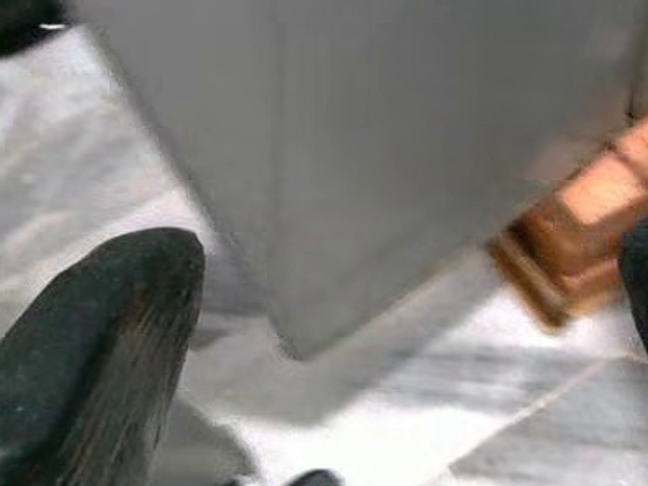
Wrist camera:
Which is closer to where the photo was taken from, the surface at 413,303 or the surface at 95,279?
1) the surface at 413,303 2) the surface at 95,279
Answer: 2) the surface at 95,279
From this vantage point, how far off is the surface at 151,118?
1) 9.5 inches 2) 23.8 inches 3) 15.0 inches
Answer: 3) 15.0 inches
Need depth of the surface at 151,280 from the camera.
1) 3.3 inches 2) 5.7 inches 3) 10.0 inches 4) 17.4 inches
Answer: 1) 3.3 inches
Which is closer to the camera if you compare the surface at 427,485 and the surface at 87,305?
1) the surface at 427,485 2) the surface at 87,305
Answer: 2) the surface at 87,305
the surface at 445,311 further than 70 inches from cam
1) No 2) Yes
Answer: 1) No
